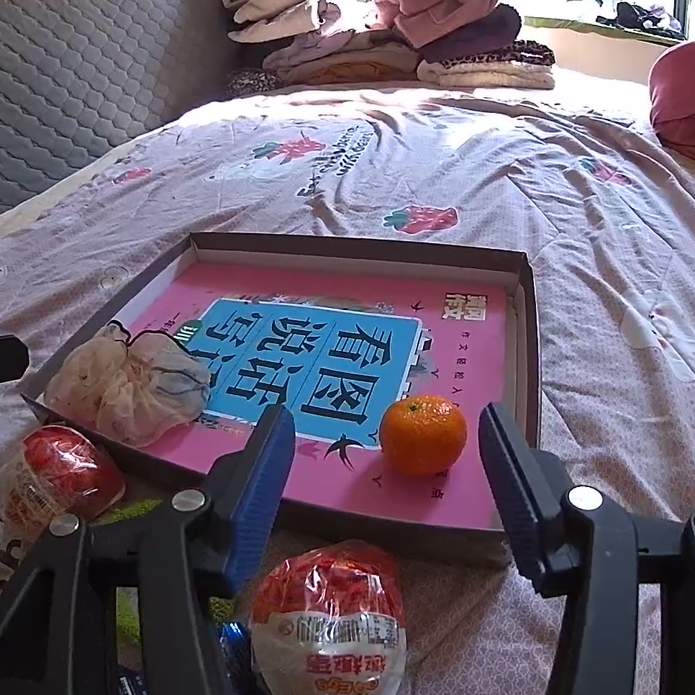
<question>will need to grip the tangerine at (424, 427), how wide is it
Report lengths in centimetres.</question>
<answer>4cm</answer>
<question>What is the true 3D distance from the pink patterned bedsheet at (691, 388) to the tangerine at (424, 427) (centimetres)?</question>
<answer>18cm</answer>
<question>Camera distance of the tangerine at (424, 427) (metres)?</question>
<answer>0.19m</answer>
